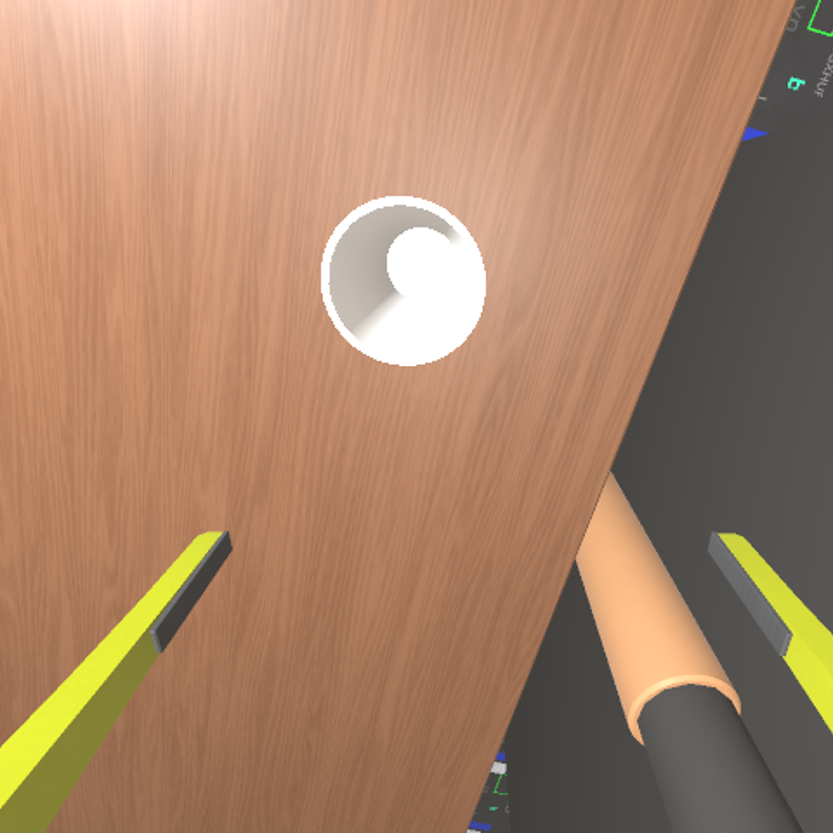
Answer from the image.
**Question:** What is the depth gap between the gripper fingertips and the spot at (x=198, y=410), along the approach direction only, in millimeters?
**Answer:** 221mm

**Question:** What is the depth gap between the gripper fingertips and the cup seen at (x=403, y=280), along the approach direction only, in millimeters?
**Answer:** 220mm

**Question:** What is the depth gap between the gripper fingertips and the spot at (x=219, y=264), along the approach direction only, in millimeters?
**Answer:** 224mm

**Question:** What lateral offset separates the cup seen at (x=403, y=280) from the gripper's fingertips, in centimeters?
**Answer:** 3.8cm to the left

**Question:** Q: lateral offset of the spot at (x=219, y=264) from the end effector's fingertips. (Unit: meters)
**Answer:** 0.147m to the left

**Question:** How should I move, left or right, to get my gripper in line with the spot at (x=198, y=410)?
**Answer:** left

